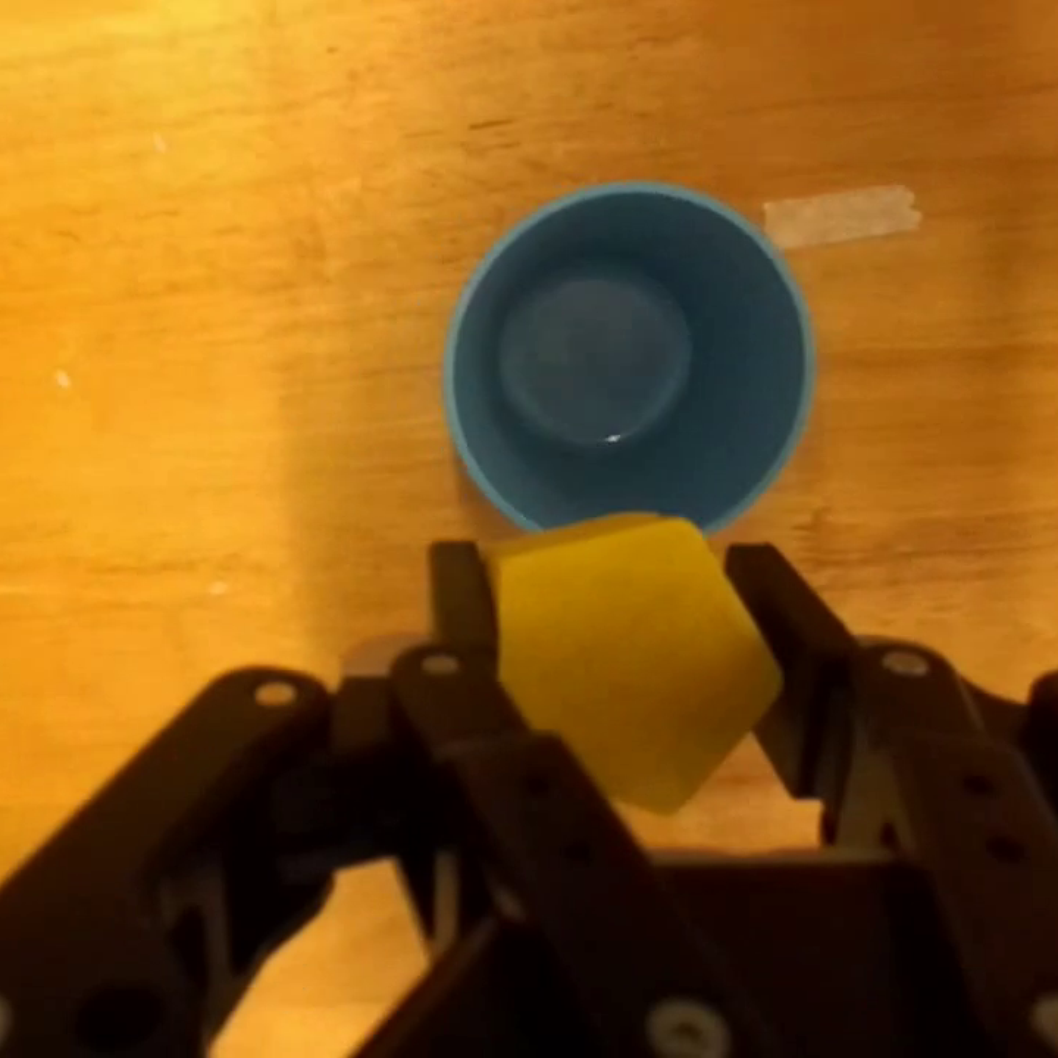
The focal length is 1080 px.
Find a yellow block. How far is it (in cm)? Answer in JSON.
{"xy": [638, 670], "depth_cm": 14.2}
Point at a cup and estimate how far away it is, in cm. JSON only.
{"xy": [632, 328], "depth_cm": 28.9}
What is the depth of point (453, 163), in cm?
28.8
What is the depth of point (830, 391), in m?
0.29
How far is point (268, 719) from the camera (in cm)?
11.2
